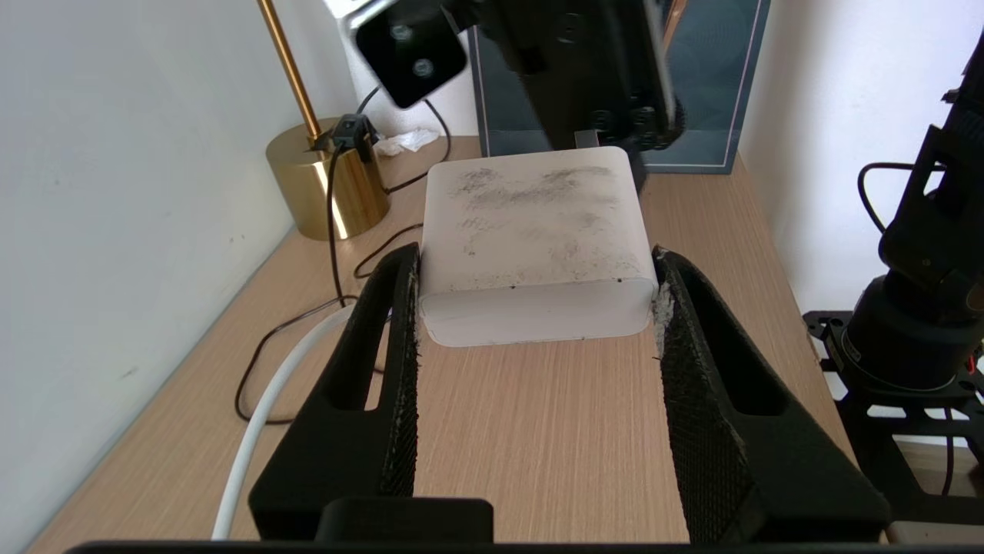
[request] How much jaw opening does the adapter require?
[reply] Roughly 5.6 centimeters.
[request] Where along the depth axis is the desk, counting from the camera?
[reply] Roughly 39.1 centimeters.
